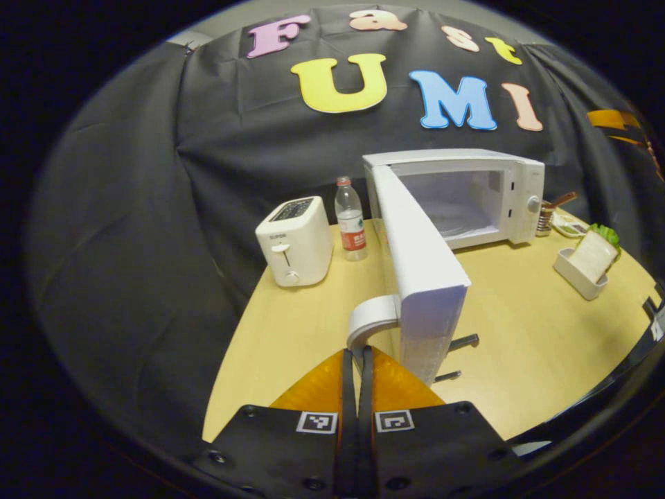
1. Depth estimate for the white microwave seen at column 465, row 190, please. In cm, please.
About 59.4 centimeters.
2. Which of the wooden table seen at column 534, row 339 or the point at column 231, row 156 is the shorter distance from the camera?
The wooden table seen at column 534, row 339.
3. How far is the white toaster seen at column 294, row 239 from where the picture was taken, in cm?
The white toaster seen at column 294, row 239 sits about 46.6 centimeters away.
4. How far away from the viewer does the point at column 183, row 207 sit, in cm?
Around 66.9 centimeters.
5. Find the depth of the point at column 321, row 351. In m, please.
Close to 0.349 meters.
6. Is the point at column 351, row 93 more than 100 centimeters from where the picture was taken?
nope
